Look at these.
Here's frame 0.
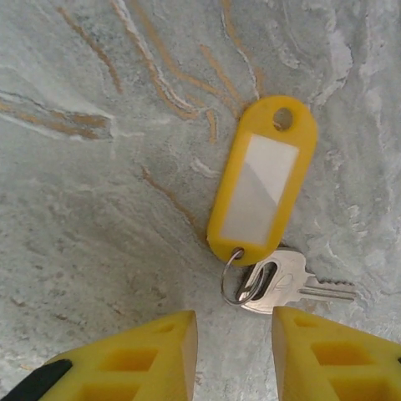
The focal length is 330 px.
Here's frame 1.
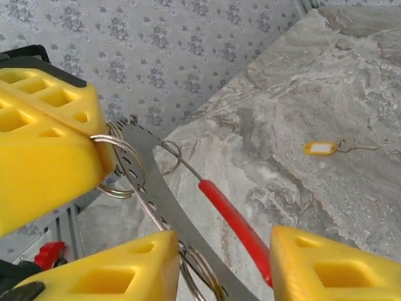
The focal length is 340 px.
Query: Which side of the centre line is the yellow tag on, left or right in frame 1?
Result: Right
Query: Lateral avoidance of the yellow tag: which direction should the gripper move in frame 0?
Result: Left
